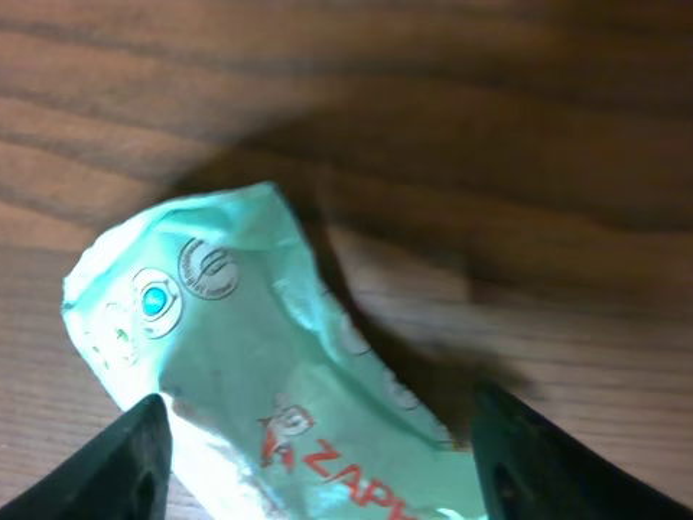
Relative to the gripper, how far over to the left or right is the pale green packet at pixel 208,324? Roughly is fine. 2 centimeters left
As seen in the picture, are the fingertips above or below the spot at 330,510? Above
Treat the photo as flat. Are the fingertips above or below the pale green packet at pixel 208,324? Below
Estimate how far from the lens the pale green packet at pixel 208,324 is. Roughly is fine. 10 centimeters
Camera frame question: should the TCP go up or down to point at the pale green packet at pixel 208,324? Up
